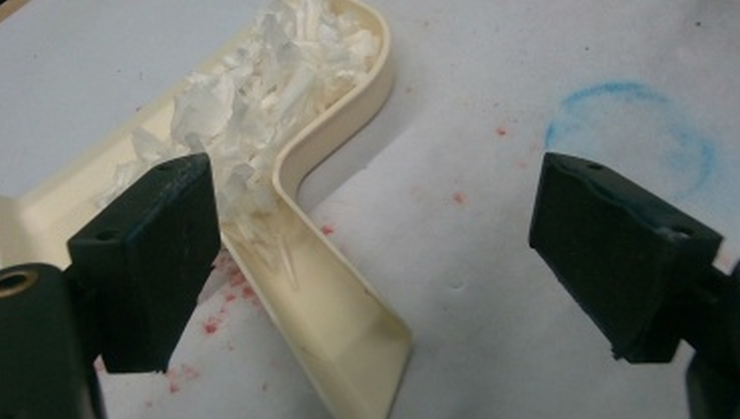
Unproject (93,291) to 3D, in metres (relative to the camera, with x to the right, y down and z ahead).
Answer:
(-0.045, 0.013, 0.068)

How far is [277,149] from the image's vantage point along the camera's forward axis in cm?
14.6

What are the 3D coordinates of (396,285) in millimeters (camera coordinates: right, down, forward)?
(8, 24, 135)

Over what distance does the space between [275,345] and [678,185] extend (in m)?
0.129

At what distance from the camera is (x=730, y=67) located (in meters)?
0.141

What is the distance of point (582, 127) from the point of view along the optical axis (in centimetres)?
14.5

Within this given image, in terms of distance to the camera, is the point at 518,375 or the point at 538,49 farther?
the point at 538,49

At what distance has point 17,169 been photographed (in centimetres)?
21.8

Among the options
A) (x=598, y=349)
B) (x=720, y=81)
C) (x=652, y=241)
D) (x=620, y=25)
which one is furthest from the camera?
(x=620, y=25)

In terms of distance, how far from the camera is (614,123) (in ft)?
0.467

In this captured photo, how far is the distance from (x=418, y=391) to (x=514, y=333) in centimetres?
3.1

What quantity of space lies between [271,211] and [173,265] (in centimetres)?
6.1

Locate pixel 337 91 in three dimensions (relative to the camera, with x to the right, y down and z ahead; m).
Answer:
(-0.012, -0.042, 0.155)

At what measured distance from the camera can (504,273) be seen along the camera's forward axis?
12.8 cm

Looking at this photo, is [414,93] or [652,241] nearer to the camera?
[652,241]

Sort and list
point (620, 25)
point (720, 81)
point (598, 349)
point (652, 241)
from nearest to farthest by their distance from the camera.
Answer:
point (652, 241), point (598, 349), point (720, 81), point (620, 25)

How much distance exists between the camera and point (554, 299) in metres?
0.122

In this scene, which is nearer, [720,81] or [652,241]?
[652,241]

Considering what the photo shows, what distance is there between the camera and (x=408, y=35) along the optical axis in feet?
0.616

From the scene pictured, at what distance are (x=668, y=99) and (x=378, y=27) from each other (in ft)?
0.334

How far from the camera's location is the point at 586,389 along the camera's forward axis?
0.359 ft

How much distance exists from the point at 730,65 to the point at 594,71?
1.51 inches

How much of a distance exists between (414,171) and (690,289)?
0.093 metres
